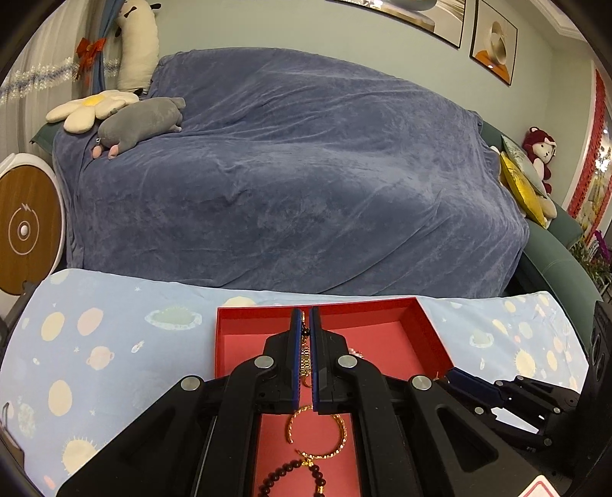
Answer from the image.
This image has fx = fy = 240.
What's the range from the camera to the spot at <386, 149>?
[A] 96.0 centimeters
[B] 66.2 centimeters
[C] 139.3 centimeters
[D] 202.1 centimeters
[A] 96.0 centimeters
If you stretched a string from the spot at <437, 187> straight to the spot at <329, 137>, how long would it be?
[A] 72.6 centimeters
[B] 49.8 centimeters
[B] 49.8 centimeters
How long would a straight line from the spot at <321, 138> to the spot at <377, 352> be?
[A] 89.9 centimeters
[B] 153.7 centimeters
[A] 89.9 centimeters
Between the spot at <344, 403> and the spot at <329, 137>, which is further from where the shot was taken?
[A] the spot at <329, 137>
[B] the spot at <344, 403>
[A] the spot at <329, 137>
Which is farther away in this picture, the spot at <377, 352> or the spot at <437, 187>?
[A] the spot at <437, 187>
[B] the spot at <377, 352>
[A] the spot at <437, 187>
quick check: the spot at <404, 265> or the spot at <321, 138> closer to cam?
[A] the spot at <321, 138>
[B] the spot at <404, 265>
[B] the spot at <404, 265>
